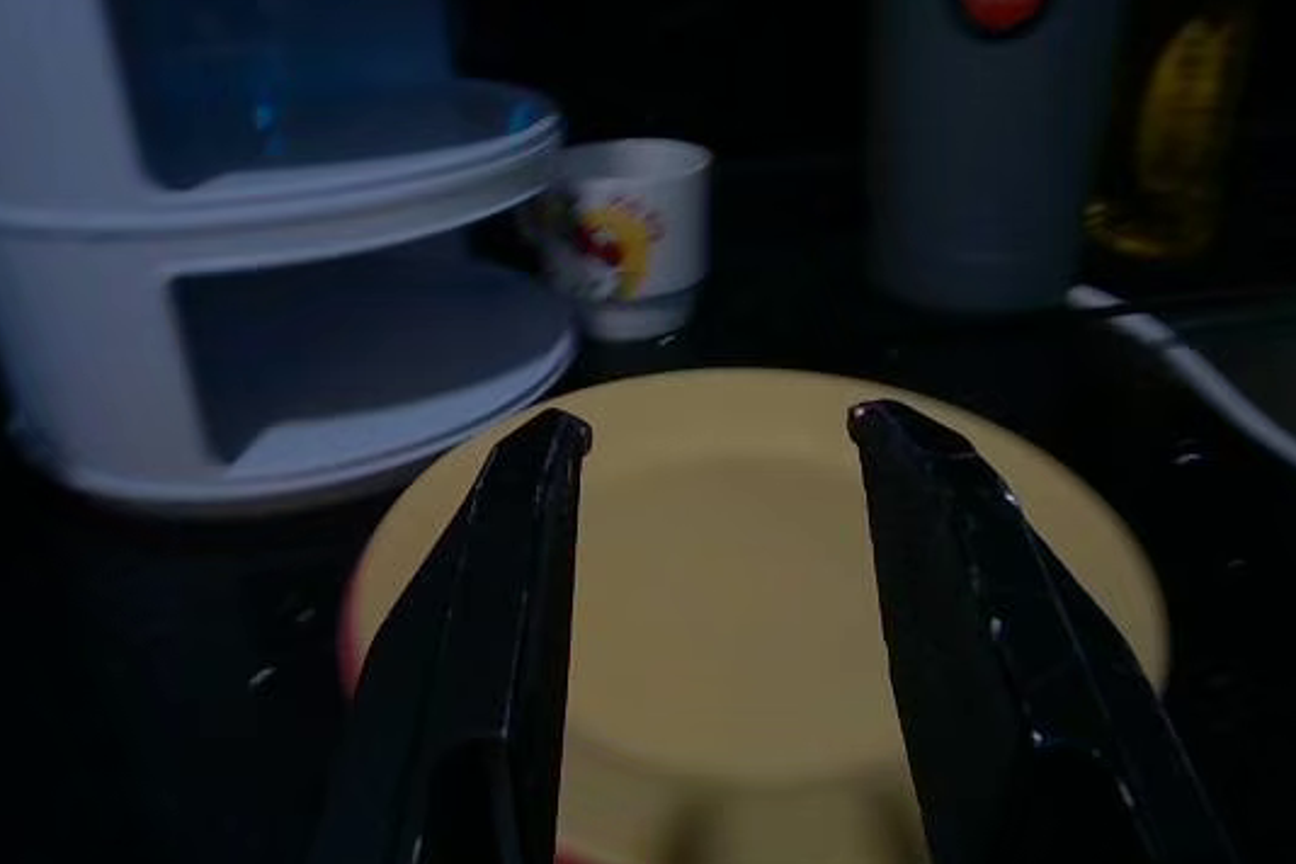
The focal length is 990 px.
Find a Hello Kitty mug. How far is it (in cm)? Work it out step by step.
Location: (622, 226)
Edge pixels: (532, 234), (706, 242)
Apparent size = √((706 − 532)² + (242 − 234)²) = 174 px
Physical size ≈ 8.6 cm
Depth = focal length × physical size ÷ apparent size = 990 × 8.6 ÷ 174 = 48.9 cm
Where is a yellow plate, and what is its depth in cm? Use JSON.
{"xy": [760, 797], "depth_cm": 22.9}
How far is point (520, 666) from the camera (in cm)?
7.0
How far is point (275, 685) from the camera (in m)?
0.283
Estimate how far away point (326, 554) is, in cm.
33.7
